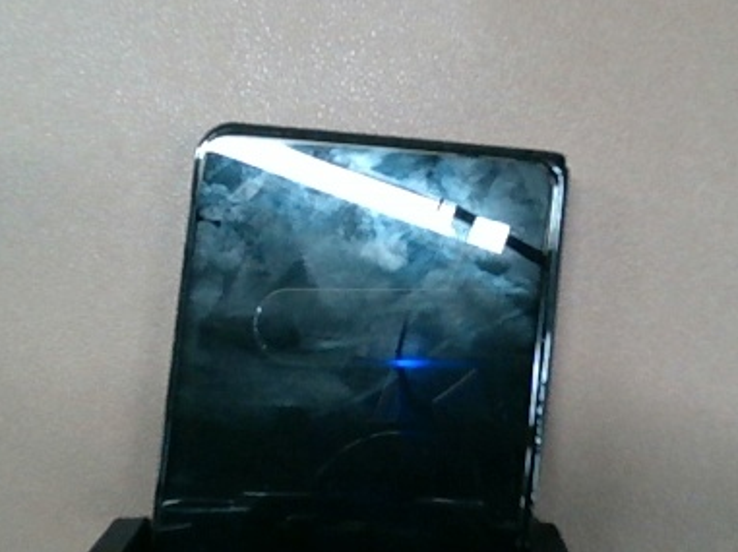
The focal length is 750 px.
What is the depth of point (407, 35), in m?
0.15
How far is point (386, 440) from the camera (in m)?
0.14
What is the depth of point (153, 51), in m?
0.16
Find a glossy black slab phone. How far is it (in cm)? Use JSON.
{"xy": [357, 409], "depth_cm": 14.6}
